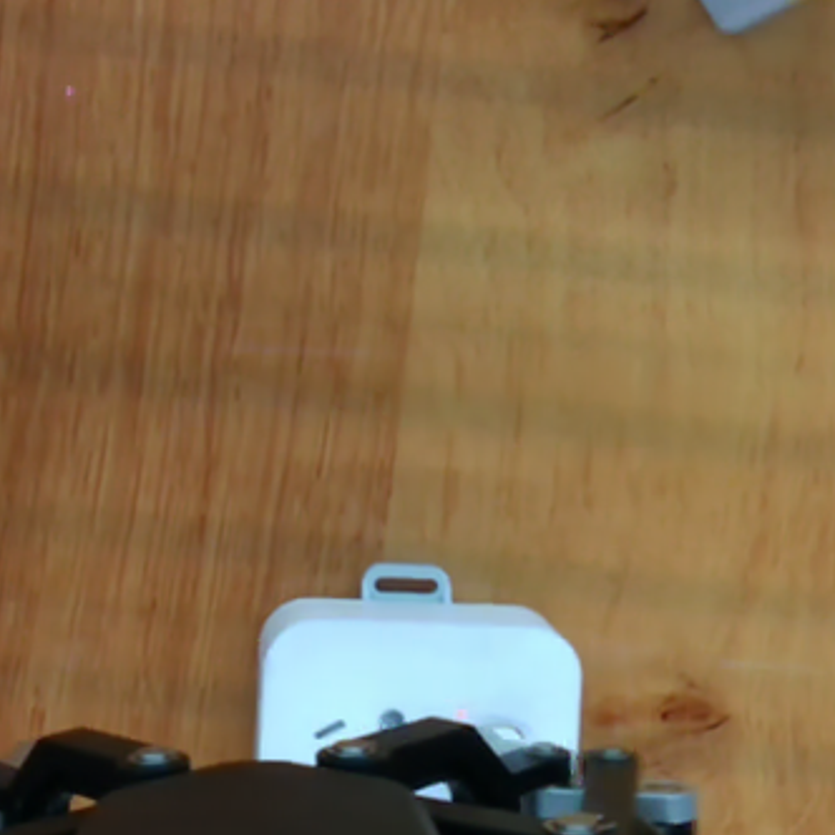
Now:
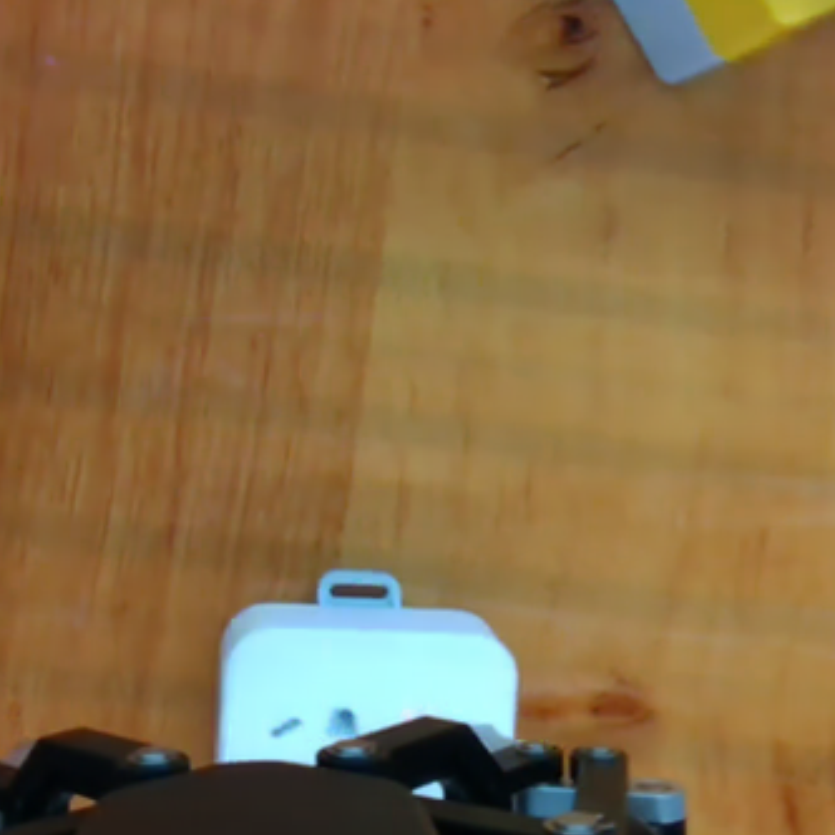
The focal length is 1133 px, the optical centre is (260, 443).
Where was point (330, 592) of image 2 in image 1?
[375, 586]
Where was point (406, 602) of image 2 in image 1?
[457, 597]
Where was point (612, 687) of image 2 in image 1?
[682, 690]
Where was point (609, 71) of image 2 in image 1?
[664, 20]
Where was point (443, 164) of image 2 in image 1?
[487, 125]
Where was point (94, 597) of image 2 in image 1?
[120, 593]
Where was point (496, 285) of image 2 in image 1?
[547, 253]
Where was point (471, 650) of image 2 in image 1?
[528, 648]
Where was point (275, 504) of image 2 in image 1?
[312, 492]
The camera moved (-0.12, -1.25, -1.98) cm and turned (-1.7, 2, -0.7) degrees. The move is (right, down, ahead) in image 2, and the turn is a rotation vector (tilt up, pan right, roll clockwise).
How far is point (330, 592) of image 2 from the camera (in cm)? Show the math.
Match in image 1: (375, 586)
Lens distortion: small
With the camera's turn undone = (375, 586) rotated by (1.7, -2, 0.7) degrees = (333, 553)
Parallax in y = 553 - 592 = -39 px
Pixels from centre = 553 - 443 = 110 px
Depth = (focal length * move down - pixels from centre * move ahead) / parallax = (1133 * (-1.25) - 110 * (-1.98)) / (-39) = (-1416.25 - (-217.8)) / (-39) = -1198.45 / (-39) = 30.7 cm
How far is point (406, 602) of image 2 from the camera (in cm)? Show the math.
Match in image 1: (457, 597)
Lens distortion: small
With the camera's turn undone = (457, 597) rotated by (1.7, -2, 0.7) degrees = (414, 564)
Parallax in y = 564 - 602 = -38 px
Pixels from centre = 564 - 443 = 121 px
Depth = (focal length * move down - pixels from centre * move ahead) / parallax = (1133 * (-1.25) - 121 * (-1.98)) / (-38) = (-1416.25 - (-239.58)) / (-38) = -1176.67 / (-38) = 31.0 cm
